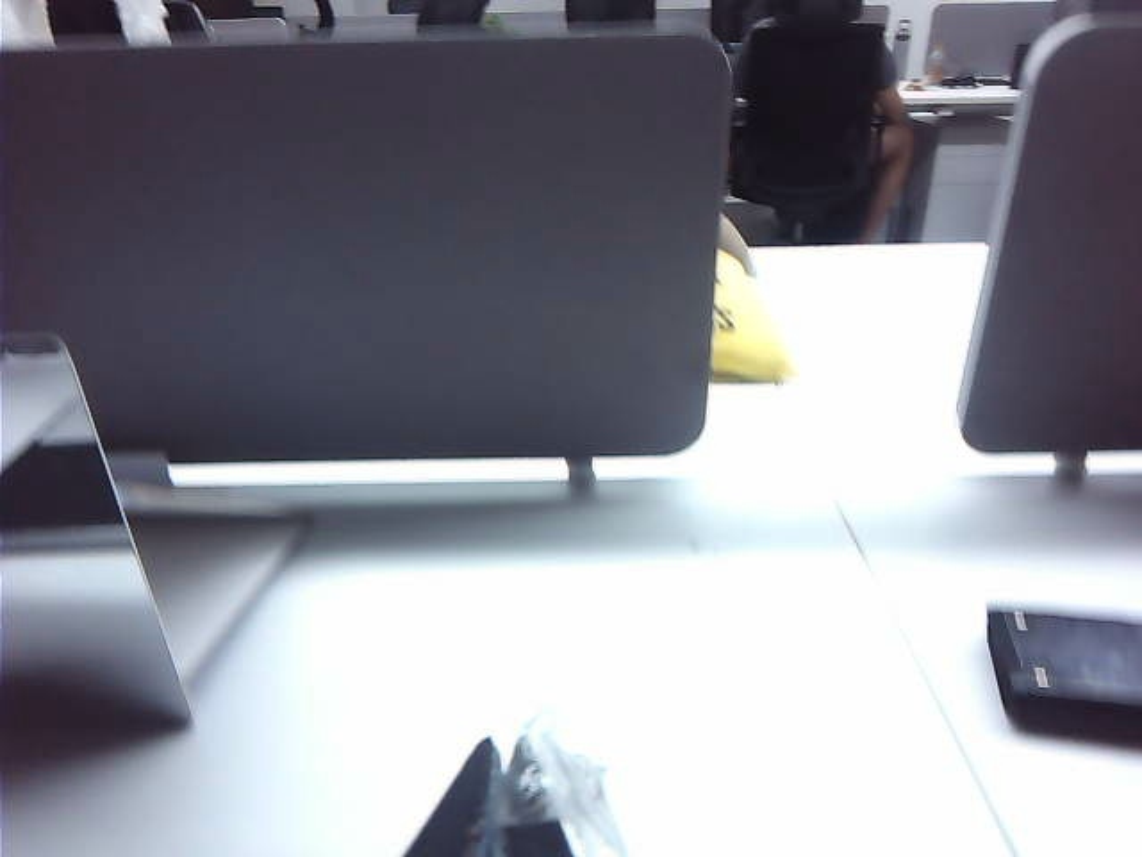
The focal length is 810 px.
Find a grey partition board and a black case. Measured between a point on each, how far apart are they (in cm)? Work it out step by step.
Grey partition board: at (425, 245), depth ≈ 59.1 cm
Black case: at (1067, 670), depth ≈ 44.2 cm
Difference across the image ≈ 46.0 cm
Depth difference = 59.1 - 44.2 = 14.9 cm
Straight-line distance = √(difference across the image² + depth difference²) = √(46.0² + 14.9²) = 48.4 cm
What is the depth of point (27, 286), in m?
0.598
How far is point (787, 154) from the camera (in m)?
3.284
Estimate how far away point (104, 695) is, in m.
0.438
